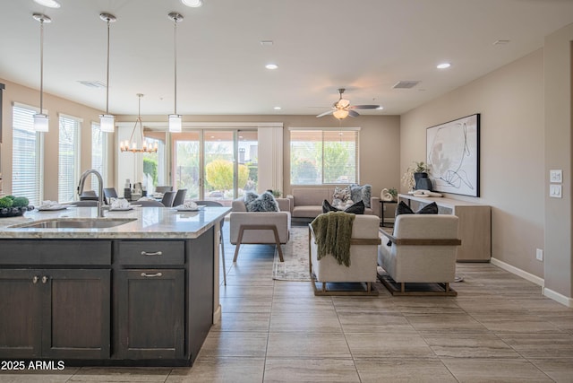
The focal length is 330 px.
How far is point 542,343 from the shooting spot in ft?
8.24

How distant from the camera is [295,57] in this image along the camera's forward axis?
436cm

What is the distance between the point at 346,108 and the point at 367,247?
3060mm

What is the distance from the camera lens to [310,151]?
28.5ft

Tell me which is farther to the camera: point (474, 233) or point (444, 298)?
point (474, 233)

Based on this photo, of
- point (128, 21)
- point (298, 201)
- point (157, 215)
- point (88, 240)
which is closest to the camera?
point (88, 240)

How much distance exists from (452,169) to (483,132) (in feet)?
3.25

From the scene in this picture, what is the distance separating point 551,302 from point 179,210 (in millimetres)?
3791

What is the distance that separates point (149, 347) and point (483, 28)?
13.7 feet

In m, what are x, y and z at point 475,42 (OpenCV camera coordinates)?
(2.18, -1.71, 3.82)

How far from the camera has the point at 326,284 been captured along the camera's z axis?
3855 millimetres

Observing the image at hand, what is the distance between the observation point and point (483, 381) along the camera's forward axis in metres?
2.03

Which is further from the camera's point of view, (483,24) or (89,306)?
(483,24)

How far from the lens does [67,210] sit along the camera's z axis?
3.11 m

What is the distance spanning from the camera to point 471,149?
527cm

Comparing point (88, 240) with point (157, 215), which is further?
point (157, 215)

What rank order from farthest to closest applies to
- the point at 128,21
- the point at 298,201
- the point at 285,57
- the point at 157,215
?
1. the point at 298,201
2. the point at 285,57
3. the point at 128,21
4. the point at 157,215

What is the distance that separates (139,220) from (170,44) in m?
2.40

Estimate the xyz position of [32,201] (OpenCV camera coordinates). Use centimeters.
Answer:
(-468, 18, 612)

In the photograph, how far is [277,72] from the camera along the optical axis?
4.97m

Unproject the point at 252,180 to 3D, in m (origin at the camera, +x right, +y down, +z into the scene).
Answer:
(-0.89, -0.28, 8.77)

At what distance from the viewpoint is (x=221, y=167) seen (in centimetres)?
884

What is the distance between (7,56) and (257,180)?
17.8ft
